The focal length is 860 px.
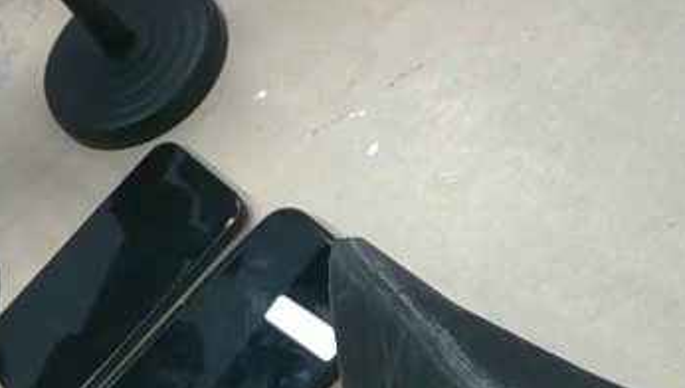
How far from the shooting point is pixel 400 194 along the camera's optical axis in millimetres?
393

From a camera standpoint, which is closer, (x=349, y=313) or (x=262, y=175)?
(x=349, y=313)

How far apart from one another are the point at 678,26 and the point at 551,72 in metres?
0.053

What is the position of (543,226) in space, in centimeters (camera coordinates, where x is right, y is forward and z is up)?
(7.8, 36.8, -1.3)

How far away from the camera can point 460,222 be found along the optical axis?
1.241 feet

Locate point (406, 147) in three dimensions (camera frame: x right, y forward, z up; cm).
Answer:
(2.7, 40.3, 2.1)

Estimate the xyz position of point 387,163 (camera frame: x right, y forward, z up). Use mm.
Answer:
(18, 402, 14)

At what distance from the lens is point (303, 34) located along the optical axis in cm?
45.2

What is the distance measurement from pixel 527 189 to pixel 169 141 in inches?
7.16

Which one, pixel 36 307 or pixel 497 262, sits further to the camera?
pixel 36 307

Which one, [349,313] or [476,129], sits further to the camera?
[476,129]

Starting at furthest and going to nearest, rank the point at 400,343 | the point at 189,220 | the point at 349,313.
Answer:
the point at 189,220 → the point at 349,313 → the point at 400,343

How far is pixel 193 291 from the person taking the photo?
1.279ft

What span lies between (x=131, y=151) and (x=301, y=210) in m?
0.114

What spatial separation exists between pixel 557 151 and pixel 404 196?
6.5cm

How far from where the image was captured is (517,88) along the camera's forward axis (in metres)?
0.400

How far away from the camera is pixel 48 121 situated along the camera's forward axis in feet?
1.579

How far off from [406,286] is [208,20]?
0.365 m

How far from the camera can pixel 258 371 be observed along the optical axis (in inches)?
14.30

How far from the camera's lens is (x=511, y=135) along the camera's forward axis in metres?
0.391

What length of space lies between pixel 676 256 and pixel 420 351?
0.893 feet

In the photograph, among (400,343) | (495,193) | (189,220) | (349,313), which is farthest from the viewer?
(189,220)

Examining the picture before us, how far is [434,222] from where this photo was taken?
382mm
